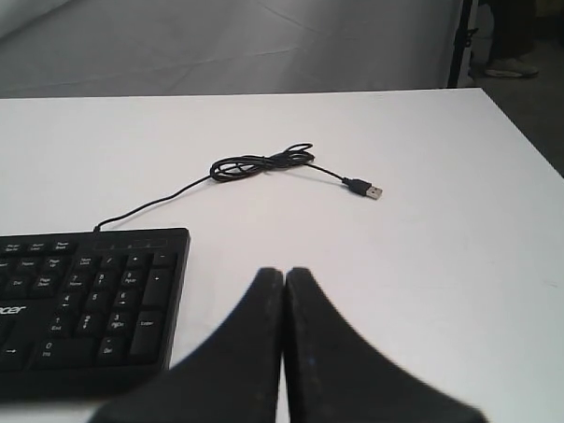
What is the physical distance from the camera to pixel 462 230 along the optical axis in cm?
41.0

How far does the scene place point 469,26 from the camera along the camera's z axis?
101.7 cm

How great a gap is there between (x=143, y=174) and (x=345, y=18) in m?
0.715

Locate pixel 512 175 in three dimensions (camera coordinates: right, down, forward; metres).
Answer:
(0.237, -0.038, 0.479)

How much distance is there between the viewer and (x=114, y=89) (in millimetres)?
1117

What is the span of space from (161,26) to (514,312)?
3.157ft

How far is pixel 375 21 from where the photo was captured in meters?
1.023

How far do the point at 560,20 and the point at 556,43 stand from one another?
14.1 centimetres

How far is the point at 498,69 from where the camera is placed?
2.536 metres

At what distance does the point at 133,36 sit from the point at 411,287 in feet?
3.073

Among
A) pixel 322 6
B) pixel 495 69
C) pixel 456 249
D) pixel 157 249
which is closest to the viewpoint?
pixel 157 249

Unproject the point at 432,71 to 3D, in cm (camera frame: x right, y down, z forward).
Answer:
(35.7, -33.2, 108.8)

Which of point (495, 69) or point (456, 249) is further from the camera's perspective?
point (495, 69)

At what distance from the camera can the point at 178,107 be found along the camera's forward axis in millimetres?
628

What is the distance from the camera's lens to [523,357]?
306mm

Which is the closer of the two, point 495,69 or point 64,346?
point 64,346

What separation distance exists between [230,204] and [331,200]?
9.8 cm

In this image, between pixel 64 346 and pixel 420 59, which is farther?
pixel 420 59

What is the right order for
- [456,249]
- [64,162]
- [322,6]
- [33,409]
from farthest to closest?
1. [322,6]
2. [64,162]
3. [456,249]
4. [33,409]

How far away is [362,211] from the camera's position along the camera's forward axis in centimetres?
43.3

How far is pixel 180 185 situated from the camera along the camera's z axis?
474 mm

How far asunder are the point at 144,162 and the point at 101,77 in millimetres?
704

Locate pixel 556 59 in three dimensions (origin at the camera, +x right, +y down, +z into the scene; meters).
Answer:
(1.606, -0.890, 2.698)
